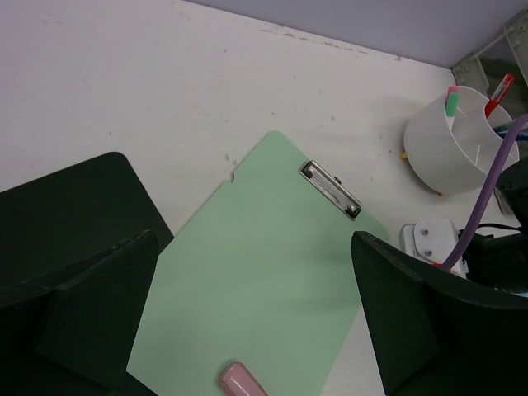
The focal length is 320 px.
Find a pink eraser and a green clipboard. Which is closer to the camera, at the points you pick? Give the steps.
Pink eraser: pixel (239, 381), depth ≈ 29.1 cm
Green clipboard: pixel (272, 273), depth ≈ 35.5 cm
Compare the depths: 29.1 < 35.5
Answer: pink eraser
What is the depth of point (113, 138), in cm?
33.5
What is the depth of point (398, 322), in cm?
9.8
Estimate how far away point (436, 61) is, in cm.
63.1
